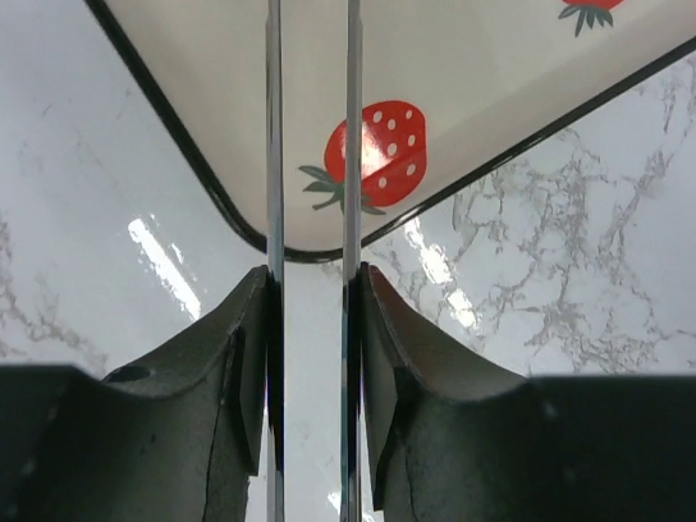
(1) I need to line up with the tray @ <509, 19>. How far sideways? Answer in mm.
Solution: Estimate: 89 millimetres to the right.
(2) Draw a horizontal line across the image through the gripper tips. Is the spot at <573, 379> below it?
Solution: Yes.
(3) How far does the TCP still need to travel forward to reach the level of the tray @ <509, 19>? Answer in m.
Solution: 0.135 metres forward.
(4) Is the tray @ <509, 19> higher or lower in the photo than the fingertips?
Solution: The tray @ <509, 19> is higher in the photo.
